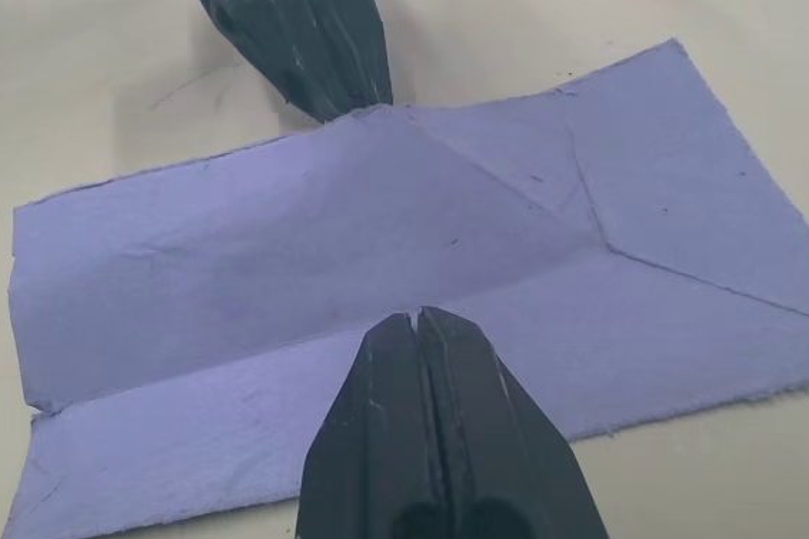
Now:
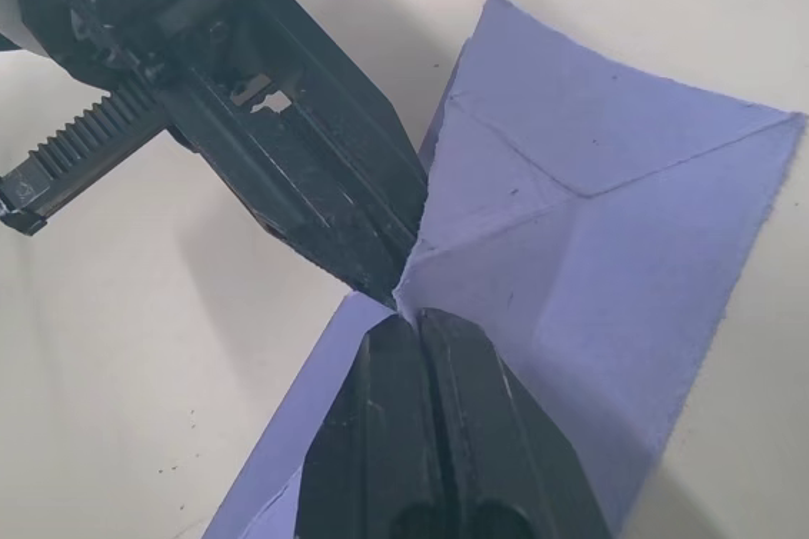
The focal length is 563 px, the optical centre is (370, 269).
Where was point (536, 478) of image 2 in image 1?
on the gripper
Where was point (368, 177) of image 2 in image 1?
moved
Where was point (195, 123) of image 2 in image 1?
moved
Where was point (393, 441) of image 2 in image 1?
on the gripper
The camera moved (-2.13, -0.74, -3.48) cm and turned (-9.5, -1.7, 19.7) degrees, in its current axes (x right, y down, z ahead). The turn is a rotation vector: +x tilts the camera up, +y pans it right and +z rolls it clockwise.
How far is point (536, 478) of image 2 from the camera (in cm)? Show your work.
Same point in image 1: it moves with the camera, so can't triangulate
Estimated depth ≈ 6.0 cm
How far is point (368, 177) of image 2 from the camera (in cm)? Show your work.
Same point in image 1: it moved, so can't triangulate
Estimated depth ≈ 9.9 cm
